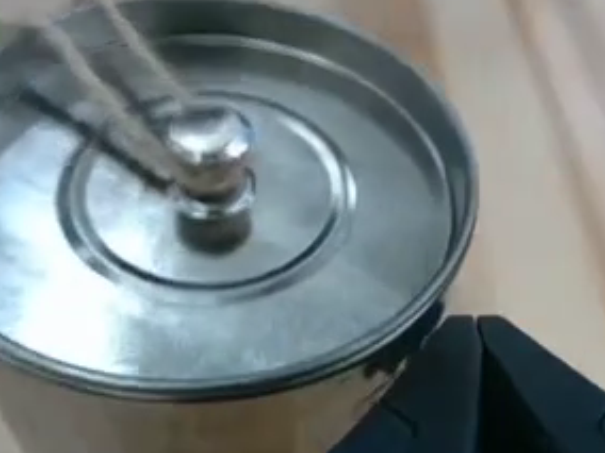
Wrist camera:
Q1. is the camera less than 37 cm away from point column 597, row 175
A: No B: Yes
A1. B

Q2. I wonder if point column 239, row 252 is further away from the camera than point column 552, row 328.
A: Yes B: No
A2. B

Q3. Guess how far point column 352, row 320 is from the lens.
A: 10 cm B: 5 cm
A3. A

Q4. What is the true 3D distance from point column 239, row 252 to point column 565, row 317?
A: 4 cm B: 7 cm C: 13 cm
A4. C

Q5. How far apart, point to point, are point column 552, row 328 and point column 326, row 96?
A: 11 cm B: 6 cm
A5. A

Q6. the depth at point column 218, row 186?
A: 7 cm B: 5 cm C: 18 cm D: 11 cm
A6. D

